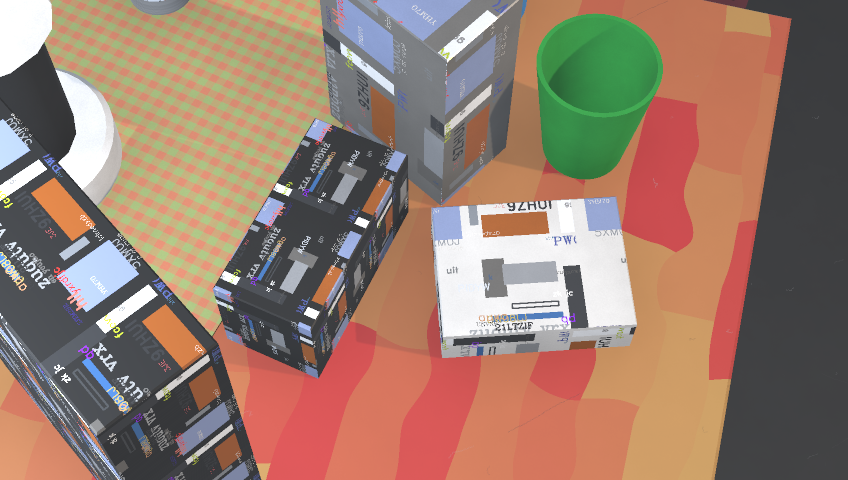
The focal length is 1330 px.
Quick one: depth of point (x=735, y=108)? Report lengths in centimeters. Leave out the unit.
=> 89.3
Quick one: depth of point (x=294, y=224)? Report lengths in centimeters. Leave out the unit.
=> 76.8
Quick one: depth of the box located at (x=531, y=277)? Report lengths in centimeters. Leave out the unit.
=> 79.5
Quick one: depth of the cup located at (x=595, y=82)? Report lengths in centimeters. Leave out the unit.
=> 86.2
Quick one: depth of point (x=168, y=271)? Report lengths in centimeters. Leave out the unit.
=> 83.0
